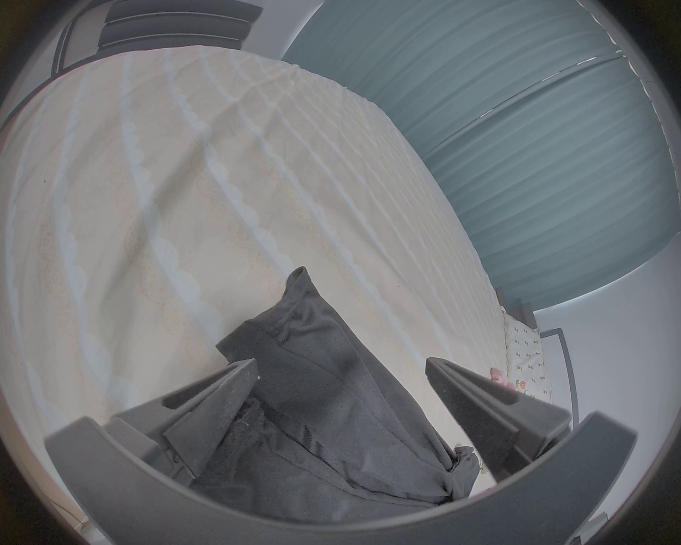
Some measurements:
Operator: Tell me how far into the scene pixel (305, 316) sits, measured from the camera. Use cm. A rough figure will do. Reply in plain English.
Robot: In this image, the depth of pixel (305, 316) is roughly 15 cm.
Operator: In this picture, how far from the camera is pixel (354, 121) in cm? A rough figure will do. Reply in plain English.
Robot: Measured from the camera, pixel (354, 121) is 45 cm away.
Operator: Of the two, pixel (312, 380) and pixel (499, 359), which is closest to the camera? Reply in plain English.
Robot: Between pixel (312, 380) and pixel (499, 359), the one closer to the camera is pixel (312, 380).
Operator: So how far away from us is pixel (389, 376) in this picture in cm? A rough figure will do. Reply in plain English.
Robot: From the viewpoint of this photo, pixel (389, 376) is 19 cm away.
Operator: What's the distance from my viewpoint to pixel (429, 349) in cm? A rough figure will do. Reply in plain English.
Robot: The z-distance from the camera to pixel (429, 349) is 27 cm.
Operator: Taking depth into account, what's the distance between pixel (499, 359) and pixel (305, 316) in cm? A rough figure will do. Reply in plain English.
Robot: Measured point to point, pixel (499, 359) and pixel (305, 316) are 103 cm apart.
